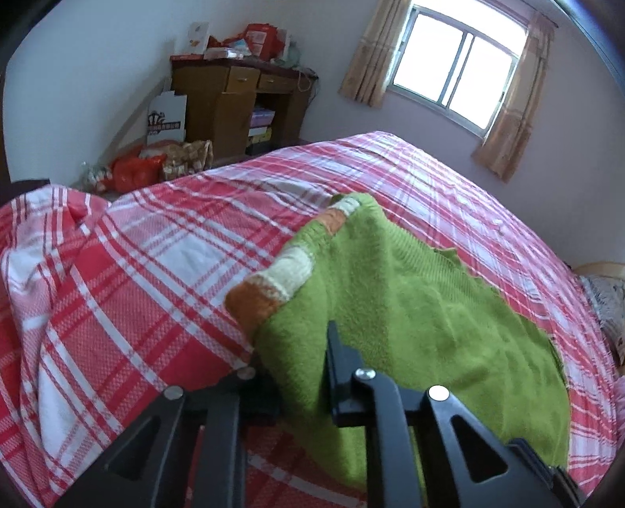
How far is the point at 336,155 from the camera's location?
1.571 feet

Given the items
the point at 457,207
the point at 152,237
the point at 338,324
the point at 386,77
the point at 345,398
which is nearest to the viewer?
the point at 345,398

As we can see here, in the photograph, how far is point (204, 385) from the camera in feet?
0.362

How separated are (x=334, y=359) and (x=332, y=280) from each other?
72 millimetres

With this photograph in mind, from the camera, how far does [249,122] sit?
145.5 centimetres

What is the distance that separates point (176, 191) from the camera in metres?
0.248

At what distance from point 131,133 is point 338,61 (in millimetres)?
1782

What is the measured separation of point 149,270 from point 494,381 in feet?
0.970

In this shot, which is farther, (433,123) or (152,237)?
(433,123)

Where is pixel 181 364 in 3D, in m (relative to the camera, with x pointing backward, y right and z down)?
(-0.114, -0.075, 0.063)

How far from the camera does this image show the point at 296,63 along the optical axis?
1747mm

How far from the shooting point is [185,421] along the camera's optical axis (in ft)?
0.173

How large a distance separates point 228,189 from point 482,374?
31.6 cm

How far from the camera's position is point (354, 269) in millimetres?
169

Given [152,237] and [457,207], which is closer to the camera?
[152,237]

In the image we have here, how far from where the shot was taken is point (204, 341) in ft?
0.423

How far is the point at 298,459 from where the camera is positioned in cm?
9.5

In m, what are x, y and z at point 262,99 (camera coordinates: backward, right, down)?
(-1.688, -0.399, -1.295)

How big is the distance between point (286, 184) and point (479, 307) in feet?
0.906

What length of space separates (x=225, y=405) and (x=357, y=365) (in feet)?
0.160

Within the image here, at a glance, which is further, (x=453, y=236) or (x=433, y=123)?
(x=433, y=123)

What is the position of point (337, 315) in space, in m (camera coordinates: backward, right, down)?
(-0.138, 0.015, 0.036)

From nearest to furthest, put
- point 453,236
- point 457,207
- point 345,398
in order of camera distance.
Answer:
point 345,398 → point 453,236 → point 457,207
